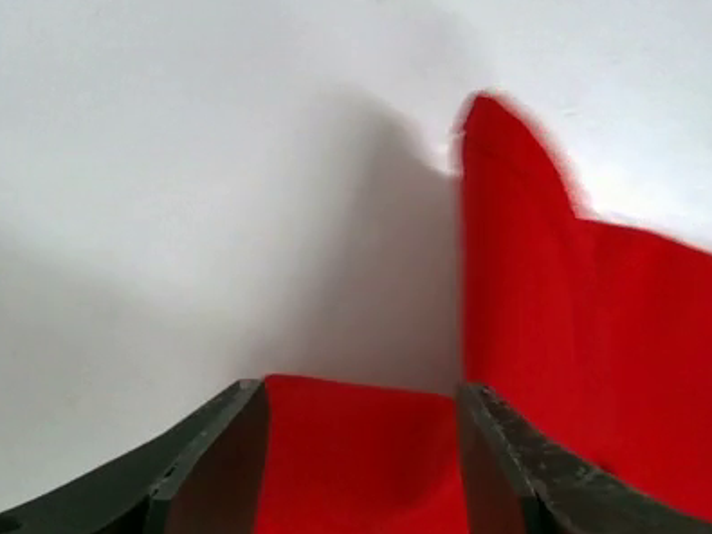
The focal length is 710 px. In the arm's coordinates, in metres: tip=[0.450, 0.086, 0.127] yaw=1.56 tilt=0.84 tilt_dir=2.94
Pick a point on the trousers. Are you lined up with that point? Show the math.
Trousers: at (669, 343)
Going straight down, the gripper lands at: (309, 341)
Gap right in the picture ≈ 0.142 m
Gap up in the picture ≈ -0.005 m
Picture right, in the arm's axes = (cos(yaw), sin(yaw)) = (cos(1.56), sin(1.56)) = (0.011, 1.000)
Picture up, in the arm's axes = (-sin(yaw), cos(yaw)) = (-1.000, 0.011)
Move = gap right × picture right + gap up × picture up = 0.142 × (0.011, 1.000) + (-0.005) × (-1.000, 0.011) = (0.007, 0.142) m
New position = tip + move = (0.450, 0.086) + (0.007, 0.142) = (0.457, 0.228) m
Length of the move = √(0.007² + 0.142²) = 0.142 m
Lined up (within 0.02 m)? 0.142 ≥ 0.02, so no
